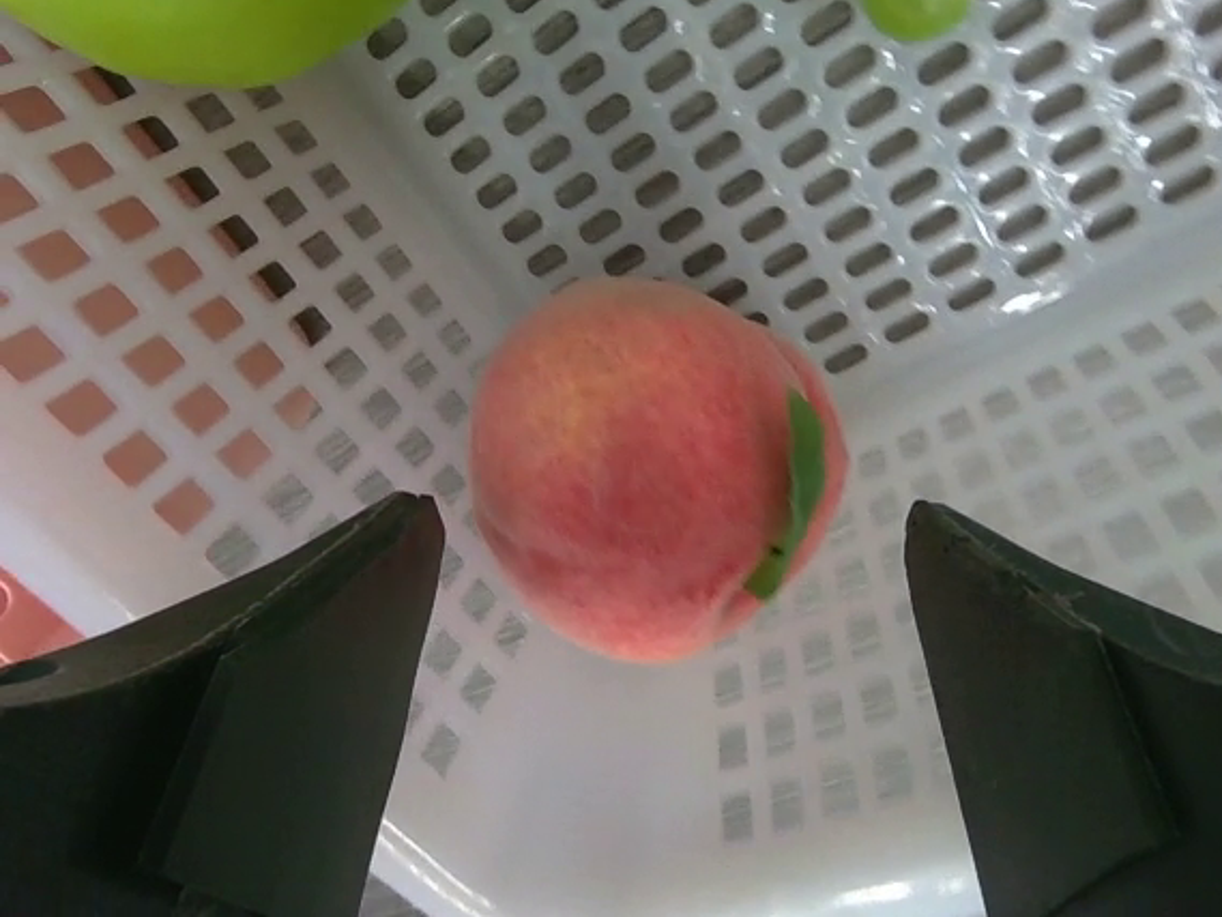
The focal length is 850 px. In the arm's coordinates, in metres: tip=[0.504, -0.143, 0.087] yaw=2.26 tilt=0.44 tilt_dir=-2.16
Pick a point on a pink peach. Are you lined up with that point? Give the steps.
Pink peach: at (651, 467)
Where the gripper would land: (670, 509)
Error right in the picture ≈ -0.001 m
Error up in the picture ≈ 0.014 m
Picture right, in the arm's axes = (cos(yaw), sin(yaw)) = (cos(2.26), sin(2.26)) = (-0.636, 0.772)
Picture up, in the arm's axes = (-sin(yaw), cos(yaw)) = (-0.772, -0.636)
Move = error right × picture right + error up × picture up = -0.001 × (-0.636, 0.772) + 0.014 × (-0.772, -0.636) = (-0.010, -0.010) m
Goal = tip + move = (0.504, -0.143) + (-0.010, -0.010) = (0.494, -0.153) m
Length of the move = √((-0.010)² + (-0.010)²) = 0.014 m
Lined up (within 0.02 m)? 0.014 < 0.02, so yes
